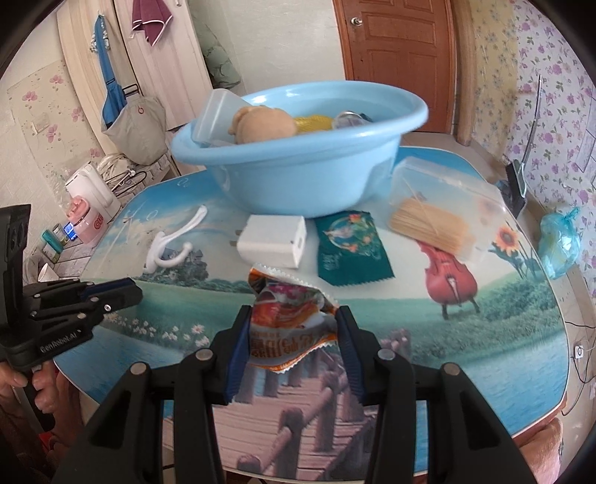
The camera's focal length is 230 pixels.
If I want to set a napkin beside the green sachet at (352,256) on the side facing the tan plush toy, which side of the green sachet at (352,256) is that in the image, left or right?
left
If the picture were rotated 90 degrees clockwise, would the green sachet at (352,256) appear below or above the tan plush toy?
below
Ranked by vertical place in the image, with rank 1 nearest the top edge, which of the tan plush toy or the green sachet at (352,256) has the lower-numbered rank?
the tan plush toy
